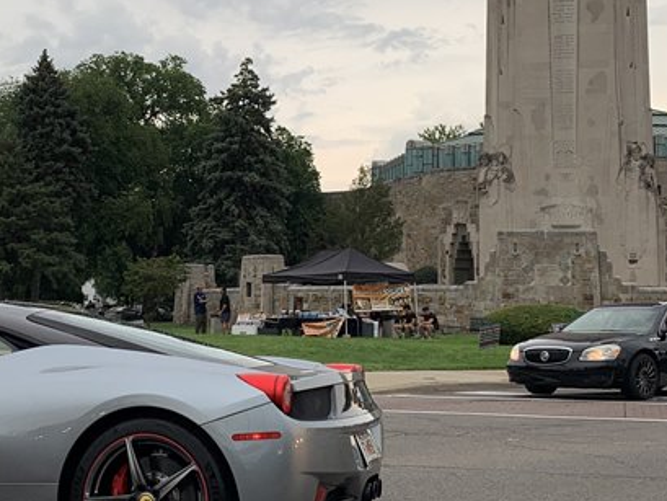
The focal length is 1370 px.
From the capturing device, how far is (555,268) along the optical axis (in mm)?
45641

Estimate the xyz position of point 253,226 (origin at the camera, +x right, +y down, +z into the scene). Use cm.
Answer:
(-426, -130, 7249)

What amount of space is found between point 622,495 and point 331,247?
221 feet

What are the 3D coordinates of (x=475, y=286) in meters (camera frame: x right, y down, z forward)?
(4.75, 1.21, 46.98)

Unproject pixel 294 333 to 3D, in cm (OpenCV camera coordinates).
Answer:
(-130, 271, 4470)

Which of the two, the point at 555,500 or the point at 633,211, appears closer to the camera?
the point at 555,500

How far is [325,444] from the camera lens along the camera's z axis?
6564 mm

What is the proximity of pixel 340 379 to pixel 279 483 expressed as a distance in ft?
2.67

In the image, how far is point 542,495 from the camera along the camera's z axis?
396 inches

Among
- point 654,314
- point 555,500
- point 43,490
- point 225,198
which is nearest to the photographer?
point 43,490

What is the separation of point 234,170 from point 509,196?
27597 mm

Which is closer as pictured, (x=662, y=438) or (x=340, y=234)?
(x=662, y=438)

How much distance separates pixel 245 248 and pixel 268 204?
10.3 ft

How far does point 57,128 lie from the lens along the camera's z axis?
75069 millimetres

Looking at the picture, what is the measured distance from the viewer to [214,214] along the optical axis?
73139 mm

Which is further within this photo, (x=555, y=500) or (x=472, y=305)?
(x=472, y=305)

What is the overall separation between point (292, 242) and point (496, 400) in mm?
59309

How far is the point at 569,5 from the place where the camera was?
160ft

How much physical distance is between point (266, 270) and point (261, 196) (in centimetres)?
1901

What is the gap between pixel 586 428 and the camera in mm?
15558

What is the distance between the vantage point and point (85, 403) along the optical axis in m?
6.48

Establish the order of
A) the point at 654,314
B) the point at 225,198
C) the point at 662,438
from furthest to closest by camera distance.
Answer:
the point at 225,198 → the point at 654,314 → the point at 662,438

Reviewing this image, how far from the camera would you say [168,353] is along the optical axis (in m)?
6.87
